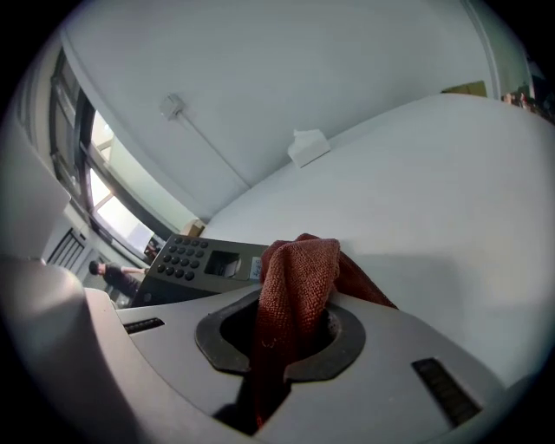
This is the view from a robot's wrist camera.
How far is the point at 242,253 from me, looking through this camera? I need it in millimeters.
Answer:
Its depth is about 146 mm.
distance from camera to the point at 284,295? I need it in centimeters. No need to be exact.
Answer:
Approximately 8 cm.
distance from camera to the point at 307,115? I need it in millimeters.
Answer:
Depth: 389 mm.
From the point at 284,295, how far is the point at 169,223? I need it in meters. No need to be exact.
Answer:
About 1.65 m.
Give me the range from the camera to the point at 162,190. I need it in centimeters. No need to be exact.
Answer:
91 cm, roughly.
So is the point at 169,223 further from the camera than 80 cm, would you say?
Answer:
yes
